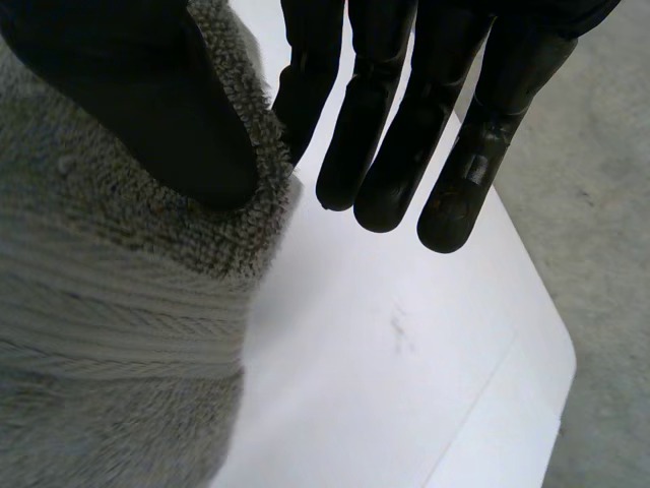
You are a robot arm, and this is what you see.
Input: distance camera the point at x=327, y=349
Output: 300mm.
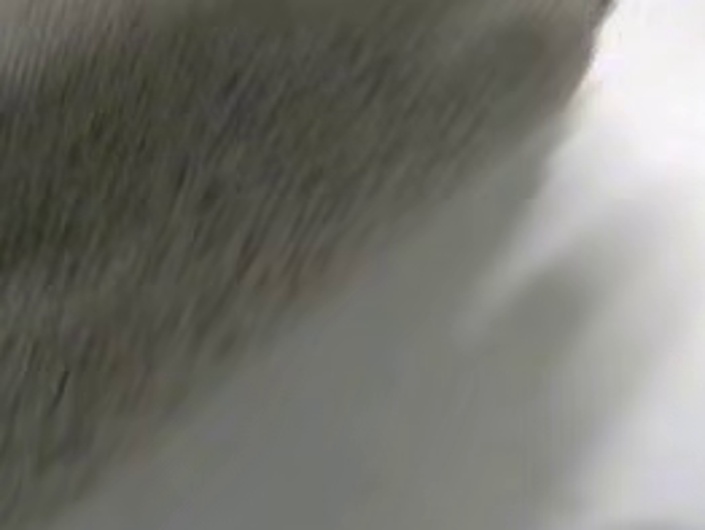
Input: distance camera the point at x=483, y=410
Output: 192mm.
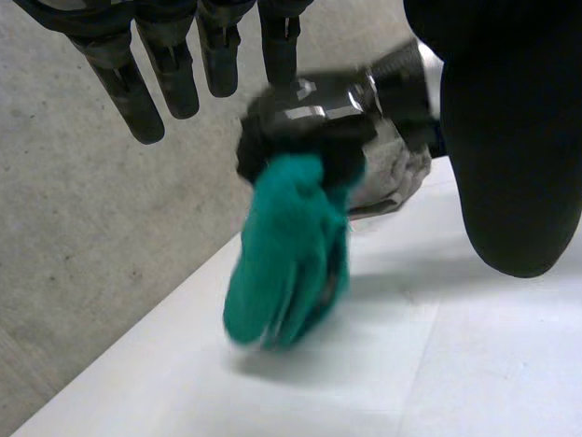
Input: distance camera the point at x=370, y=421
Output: 283mm.
